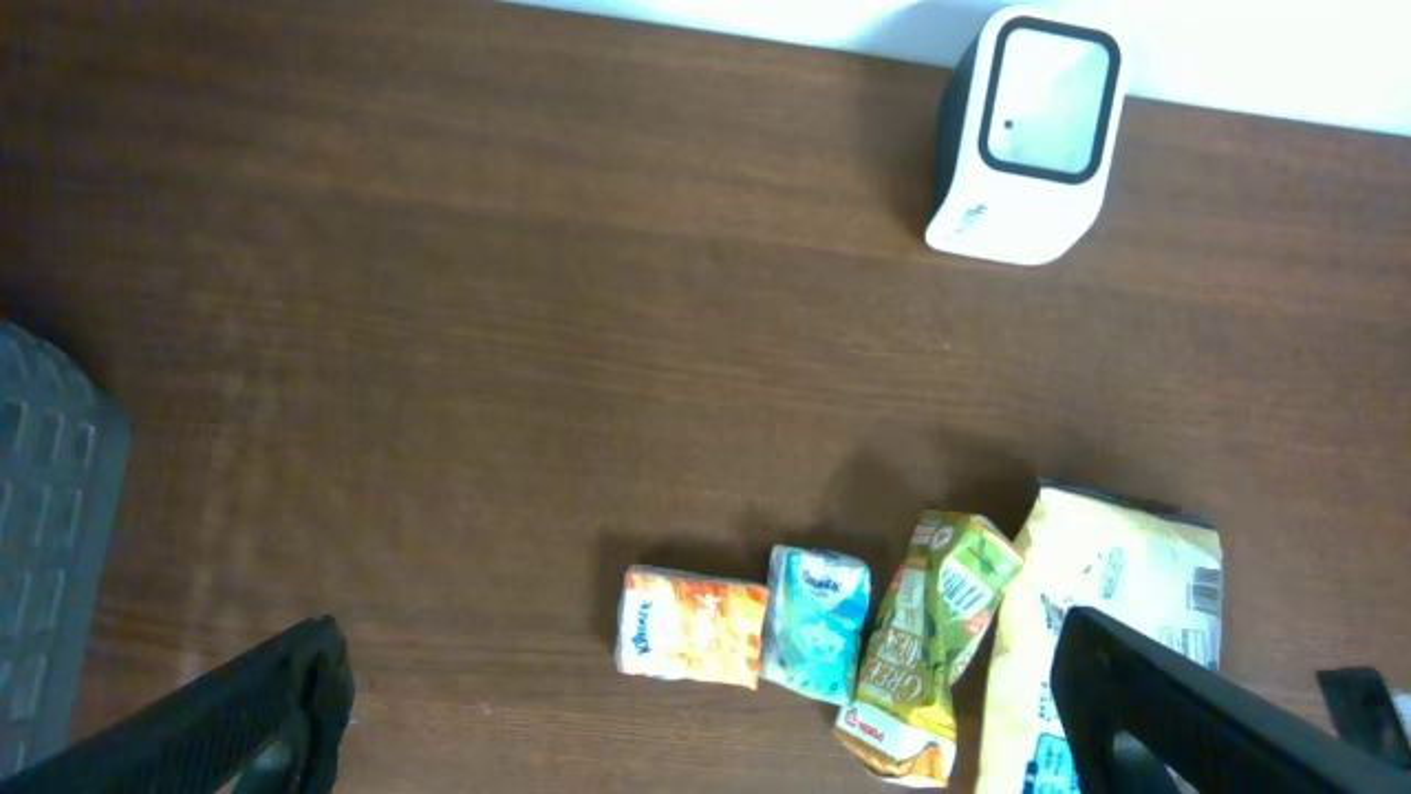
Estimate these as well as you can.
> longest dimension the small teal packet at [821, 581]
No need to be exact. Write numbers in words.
Seven centimetres
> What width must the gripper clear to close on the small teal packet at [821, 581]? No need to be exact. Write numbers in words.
Five centimetres
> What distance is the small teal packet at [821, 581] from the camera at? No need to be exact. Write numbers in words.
Thirty-eight centimetres
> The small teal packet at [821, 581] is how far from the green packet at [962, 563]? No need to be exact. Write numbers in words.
Seven centimetres
